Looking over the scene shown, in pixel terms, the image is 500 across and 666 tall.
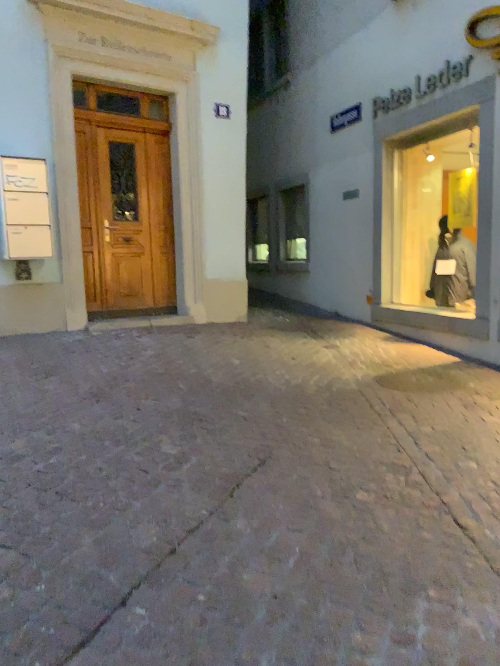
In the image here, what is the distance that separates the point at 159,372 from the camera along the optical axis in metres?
4.30

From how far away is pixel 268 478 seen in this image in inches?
107

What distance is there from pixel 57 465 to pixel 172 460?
22.0 inches

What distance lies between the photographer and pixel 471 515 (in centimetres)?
248

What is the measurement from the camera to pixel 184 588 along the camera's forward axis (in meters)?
1.88

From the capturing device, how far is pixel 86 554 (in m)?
2.03

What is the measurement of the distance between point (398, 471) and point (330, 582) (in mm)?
1060

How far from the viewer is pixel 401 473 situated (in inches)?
112

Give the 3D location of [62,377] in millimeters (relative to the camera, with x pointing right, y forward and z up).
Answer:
(-1349, 4000, -374)

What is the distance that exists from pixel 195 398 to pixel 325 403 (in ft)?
2.99

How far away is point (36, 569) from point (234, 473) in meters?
1.06

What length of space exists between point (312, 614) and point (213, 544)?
500mm

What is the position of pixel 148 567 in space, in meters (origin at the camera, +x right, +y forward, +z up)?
(-0.36, 1.98, -0.86)

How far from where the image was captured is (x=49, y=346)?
4867mm

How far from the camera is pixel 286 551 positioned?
213 centimetres

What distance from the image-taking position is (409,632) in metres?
1.74

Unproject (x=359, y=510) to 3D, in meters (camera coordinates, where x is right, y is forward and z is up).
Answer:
(0.49, 2.47, -0.83)

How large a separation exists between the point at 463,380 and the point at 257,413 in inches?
74.7
